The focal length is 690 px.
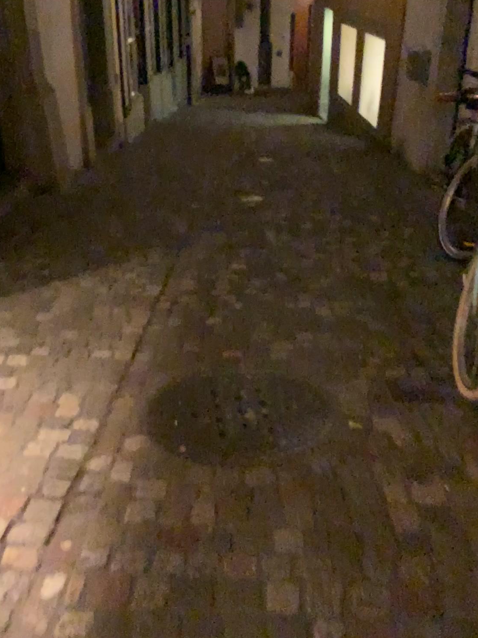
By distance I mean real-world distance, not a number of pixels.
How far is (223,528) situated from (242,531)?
56 mm

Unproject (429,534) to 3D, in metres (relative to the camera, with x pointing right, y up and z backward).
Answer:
(0.51, -0.58, -1.88)

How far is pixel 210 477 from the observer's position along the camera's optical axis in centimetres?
216

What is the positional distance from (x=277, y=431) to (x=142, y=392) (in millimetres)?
583

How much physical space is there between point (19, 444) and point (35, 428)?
0.36ft

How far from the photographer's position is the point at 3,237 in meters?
4.58

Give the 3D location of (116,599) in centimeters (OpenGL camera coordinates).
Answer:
(-30, -69, -170)

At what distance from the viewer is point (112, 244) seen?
14.6ft

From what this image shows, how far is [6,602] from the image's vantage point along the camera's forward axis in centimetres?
168

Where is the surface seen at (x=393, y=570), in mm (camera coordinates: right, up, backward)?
(391, -634, -1762)

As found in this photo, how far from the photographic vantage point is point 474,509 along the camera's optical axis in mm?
1972

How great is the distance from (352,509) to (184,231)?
3042 millimetres

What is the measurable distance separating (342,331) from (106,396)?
115cm

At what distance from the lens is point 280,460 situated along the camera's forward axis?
7.36 feet

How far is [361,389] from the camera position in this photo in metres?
2.69

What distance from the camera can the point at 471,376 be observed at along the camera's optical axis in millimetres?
2713

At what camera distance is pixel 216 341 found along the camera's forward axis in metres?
3.12

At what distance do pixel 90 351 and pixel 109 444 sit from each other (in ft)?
2.52
